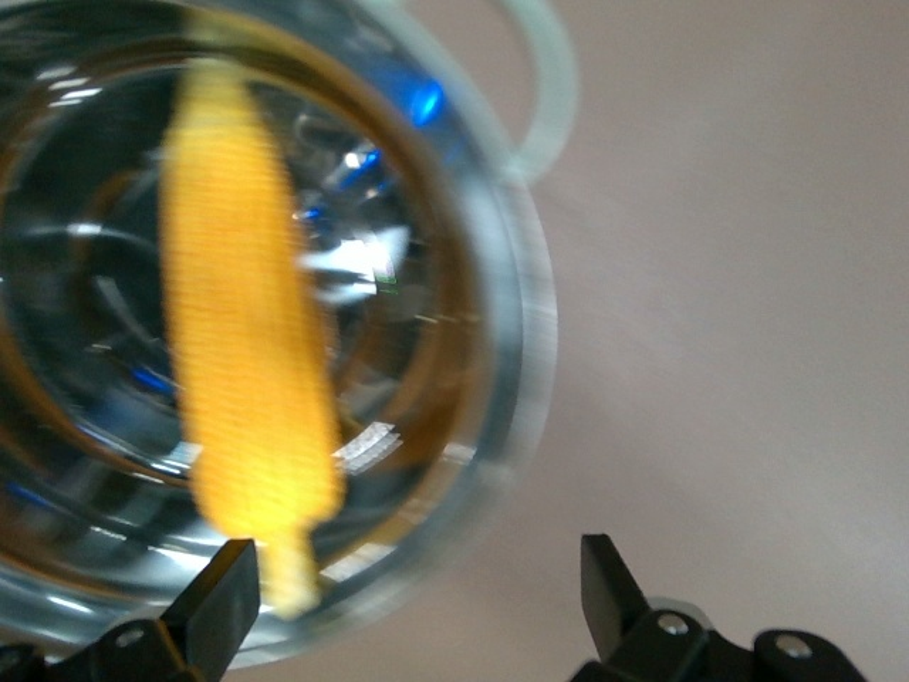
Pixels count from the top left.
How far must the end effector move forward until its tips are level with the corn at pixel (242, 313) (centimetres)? 6.7 centimetres
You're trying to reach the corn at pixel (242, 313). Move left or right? left
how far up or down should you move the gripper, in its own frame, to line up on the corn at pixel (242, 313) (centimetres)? 6.5 centimetres up
